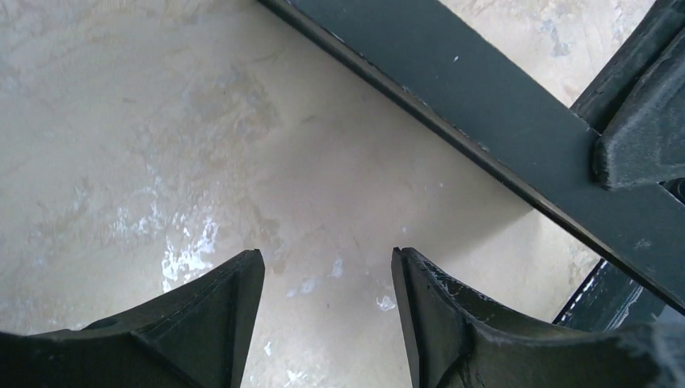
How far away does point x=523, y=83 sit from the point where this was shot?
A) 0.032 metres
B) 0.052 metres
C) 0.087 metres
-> C
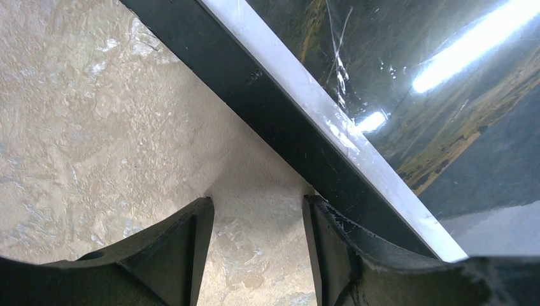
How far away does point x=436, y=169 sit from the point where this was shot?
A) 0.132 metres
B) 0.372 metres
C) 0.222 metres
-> A
